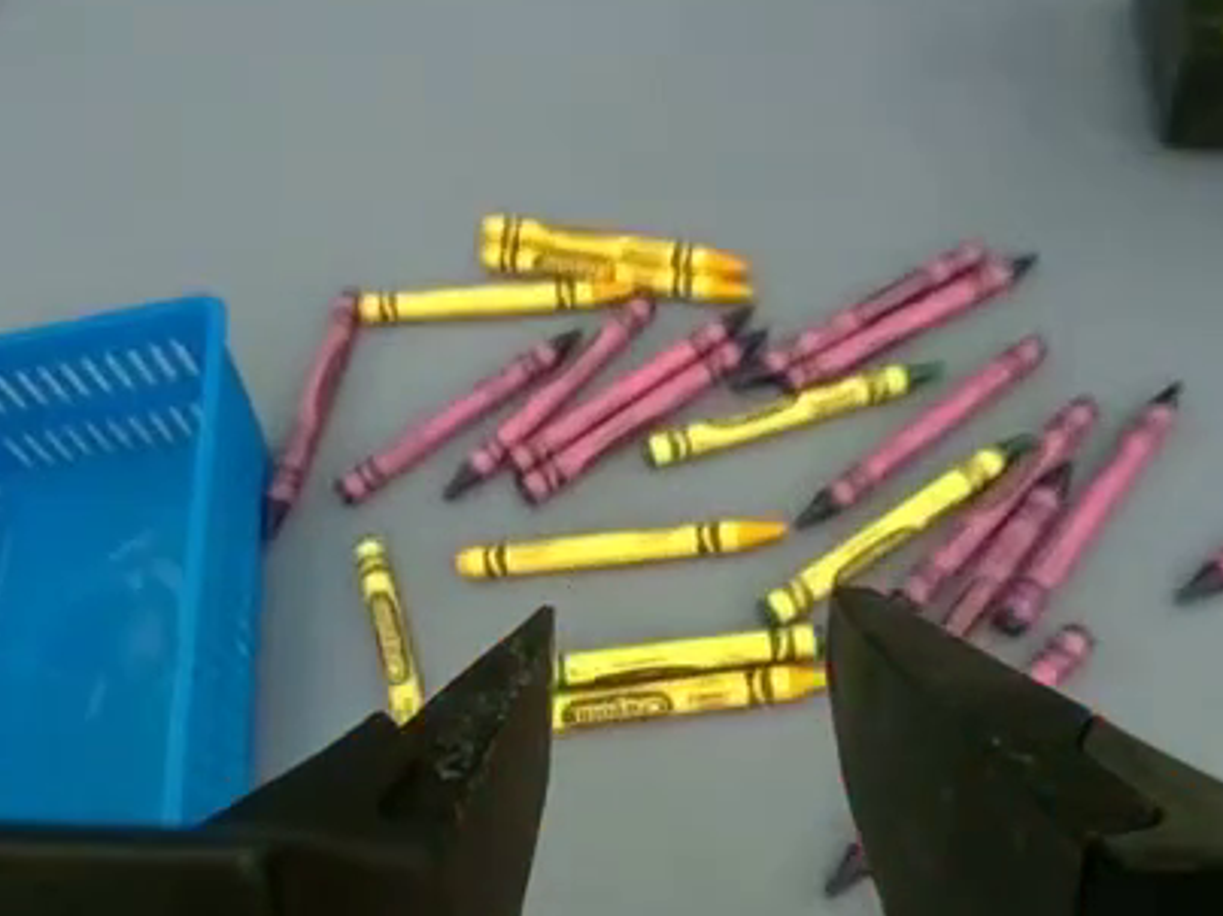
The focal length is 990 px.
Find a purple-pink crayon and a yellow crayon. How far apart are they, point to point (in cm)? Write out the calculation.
Purple-pink crayon: pixel (541, 359), depth ≈ 31.2 cm
Yellow crayon: pixel (696, 541), depth ≈ 27.5 cm
Gap across the image ≈ 7.1 cm
Depth gap = 31.2 - 27.5 = 3.7 cm
Distance = sqrt(gap across the image^2 + depth gap^2) = sqrt(7.1^2 + 3.7^2) = 8.0 cm
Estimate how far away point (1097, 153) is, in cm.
32.4
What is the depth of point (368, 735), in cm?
7.0
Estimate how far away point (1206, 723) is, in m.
0.237
